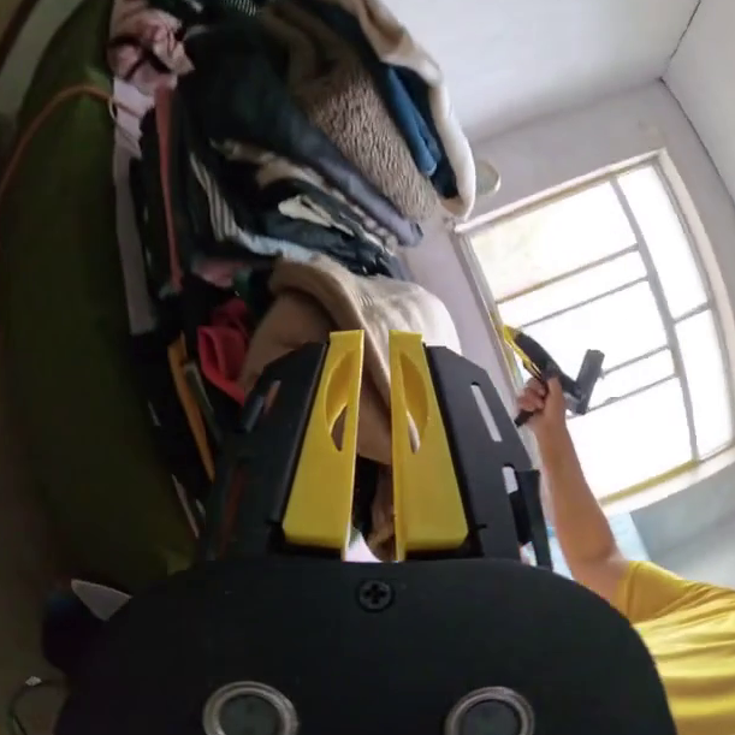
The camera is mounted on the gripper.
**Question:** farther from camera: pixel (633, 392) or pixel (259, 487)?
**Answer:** Pixel (633, 392) sits farther back.

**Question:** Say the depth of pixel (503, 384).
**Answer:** Around 2.40 metres.

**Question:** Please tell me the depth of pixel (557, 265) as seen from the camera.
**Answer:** Roughly 2.26 metres from the viewpoint.

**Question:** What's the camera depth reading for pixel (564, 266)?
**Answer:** Looks like 2.24 metres.

